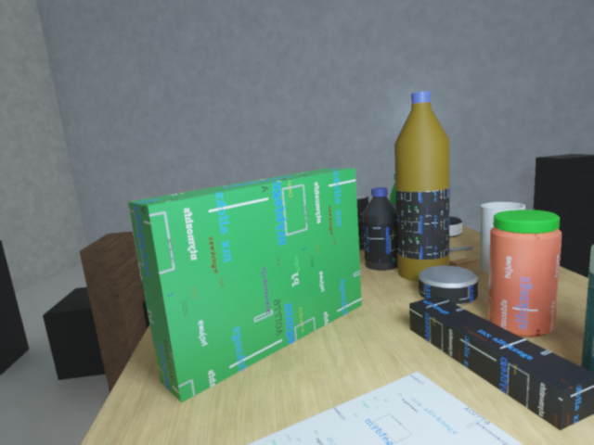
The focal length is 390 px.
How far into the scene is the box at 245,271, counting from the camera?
0.439 m
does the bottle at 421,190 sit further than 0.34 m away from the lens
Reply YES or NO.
YES
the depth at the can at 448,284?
0.559 m
